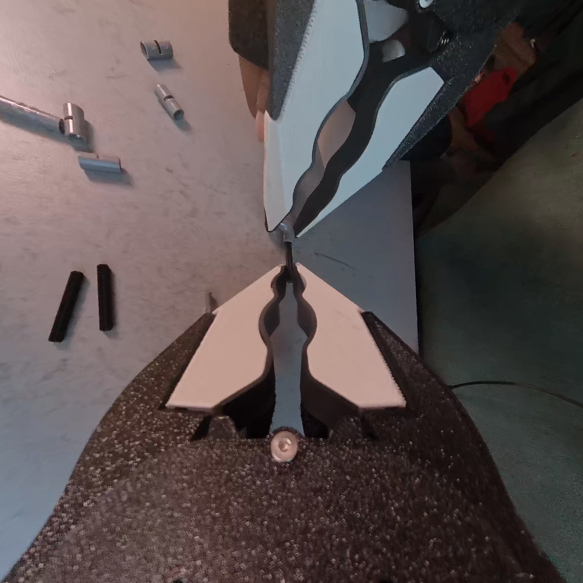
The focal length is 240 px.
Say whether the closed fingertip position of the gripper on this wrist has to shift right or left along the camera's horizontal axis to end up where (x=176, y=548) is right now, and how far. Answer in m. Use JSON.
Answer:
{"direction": "left", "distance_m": 0.019}

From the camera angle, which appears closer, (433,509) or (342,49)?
(433,509)

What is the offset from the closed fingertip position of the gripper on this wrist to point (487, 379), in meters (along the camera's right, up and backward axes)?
(0.133, -0.074, -0.014)

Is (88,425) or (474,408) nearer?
(88,425)

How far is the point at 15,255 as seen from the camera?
0.343 feet

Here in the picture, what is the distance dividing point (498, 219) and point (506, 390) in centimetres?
12.4

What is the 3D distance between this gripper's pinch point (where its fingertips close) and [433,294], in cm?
13.2

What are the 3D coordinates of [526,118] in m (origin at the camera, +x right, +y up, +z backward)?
(1.111, 0.816, -1.154)

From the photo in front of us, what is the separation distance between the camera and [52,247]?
0.111 m

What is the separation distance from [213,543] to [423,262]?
23.4 centimetres

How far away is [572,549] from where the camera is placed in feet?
0.431

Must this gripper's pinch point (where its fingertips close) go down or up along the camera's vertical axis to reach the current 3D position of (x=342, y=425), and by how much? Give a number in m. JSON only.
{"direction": "down", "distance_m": 0.047}

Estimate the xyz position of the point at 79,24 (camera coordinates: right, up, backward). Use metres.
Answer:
(-0.115, 0.144, -0.132)

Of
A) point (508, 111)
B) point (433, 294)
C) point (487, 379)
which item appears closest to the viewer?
point (487, 379)

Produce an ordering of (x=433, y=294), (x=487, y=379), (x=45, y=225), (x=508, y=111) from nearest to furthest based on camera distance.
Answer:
(x=45, y=225)
(x=487, y=379)
(x=433, y=294)
(x=508, y=111)

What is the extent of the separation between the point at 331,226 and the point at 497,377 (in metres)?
0.153

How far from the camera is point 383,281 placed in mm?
202

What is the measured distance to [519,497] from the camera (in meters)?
0.148

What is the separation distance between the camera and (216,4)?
17.6 cm

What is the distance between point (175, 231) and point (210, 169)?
0.048 metres

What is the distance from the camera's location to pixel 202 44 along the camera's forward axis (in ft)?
0.541

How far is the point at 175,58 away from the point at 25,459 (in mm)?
222

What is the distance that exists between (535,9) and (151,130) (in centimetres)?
143.8

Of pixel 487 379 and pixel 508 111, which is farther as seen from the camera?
pixel 508 111

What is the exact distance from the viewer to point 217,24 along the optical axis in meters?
0.174

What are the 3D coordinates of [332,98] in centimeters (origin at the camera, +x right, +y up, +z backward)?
(1.7, 7.8, -9.9)

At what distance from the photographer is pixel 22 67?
117 millimetres
